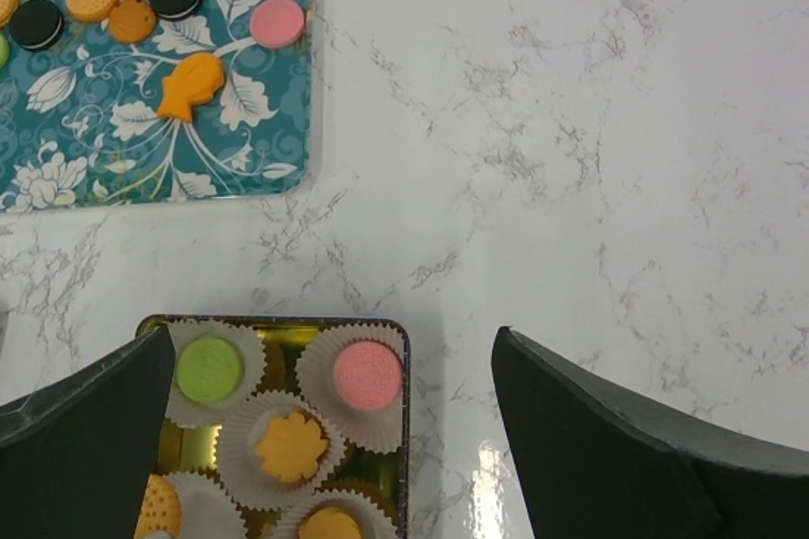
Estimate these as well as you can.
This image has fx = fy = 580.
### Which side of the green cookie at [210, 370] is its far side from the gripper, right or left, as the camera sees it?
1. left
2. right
1

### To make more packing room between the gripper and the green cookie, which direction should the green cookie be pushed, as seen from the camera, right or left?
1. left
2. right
1

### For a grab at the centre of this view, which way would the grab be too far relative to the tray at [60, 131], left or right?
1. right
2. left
1

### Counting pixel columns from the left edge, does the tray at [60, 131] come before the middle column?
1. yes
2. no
1

